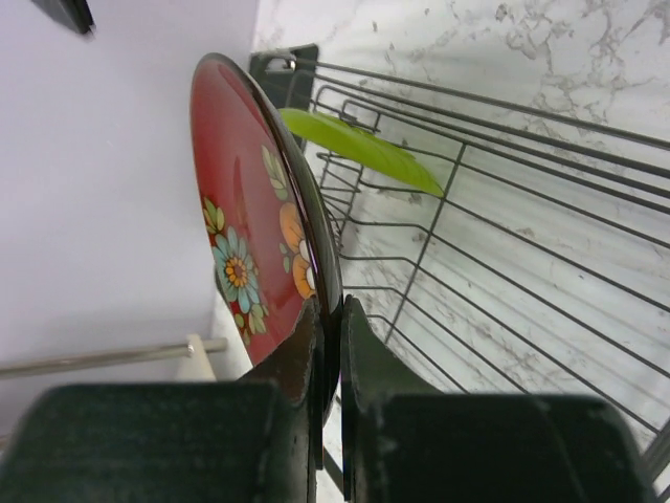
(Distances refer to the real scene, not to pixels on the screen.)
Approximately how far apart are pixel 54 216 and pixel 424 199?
0.528 metres

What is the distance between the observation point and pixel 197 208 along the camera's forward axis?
2.304 ft

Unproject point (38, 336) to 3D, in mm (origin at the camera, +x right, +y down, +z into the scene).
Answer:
(-460, 127, 617)

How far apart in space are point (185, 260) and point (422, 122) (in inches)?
19.88

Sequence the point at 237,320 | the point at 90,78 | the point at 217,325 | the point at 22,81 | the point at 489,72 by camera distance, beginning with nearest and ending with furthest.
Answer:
the point at 237,320 < the point at 489,72 < the point at 22,81 < the point at 90,78 < the point at 217,325

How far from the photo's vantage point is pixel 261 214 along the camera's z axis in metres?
0.182

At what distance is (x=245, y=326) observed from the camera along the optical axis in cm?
23.5

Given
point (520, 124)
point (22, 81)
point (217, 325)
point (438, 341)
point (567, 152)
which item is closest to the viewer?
point (567, 152)

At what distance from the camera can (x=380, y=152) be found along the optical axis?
26.9 centimetres

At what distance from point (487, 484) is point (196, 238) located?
738mm

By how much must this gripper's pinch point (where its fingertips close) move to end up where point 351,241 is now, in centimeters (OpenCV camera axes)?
(1.3, -3.1, 30.4)

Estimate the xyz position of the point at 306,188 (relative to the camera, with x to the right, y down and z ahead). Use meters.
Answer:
(-0.010, -0.018, 0.115)

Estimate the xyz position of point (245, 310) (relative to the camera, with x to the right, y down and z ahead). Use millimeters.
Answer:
(-54, 33, 234)

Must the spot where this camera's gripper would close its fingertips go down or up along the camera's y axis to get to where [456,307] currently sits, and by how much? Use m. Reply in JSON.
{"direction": "down", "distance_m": 0.027}

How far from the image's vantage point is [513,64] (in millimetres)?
305

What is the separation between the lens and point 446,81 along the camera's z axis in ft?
1.160

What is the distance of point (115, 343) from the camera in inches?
27.13

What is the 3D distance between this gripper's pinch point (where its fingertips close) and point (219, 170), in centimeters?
10.4

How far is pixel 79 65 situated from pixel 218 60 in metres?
0.534

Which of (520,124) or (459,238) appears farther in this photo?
(459,238)

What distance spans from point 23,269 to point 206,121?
1.814 ft

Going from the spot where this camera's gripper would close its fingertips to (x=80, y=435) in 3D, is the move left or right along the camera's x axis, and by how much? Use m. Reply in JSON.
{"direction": "left", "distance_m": 0.019}

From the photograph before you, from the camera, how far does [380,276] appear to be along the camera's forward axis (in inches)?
16.33

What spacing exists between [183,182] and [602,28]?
23.48 inches

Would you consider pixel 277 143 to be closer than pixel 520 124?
Yes

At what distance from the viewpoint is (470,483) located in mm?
30
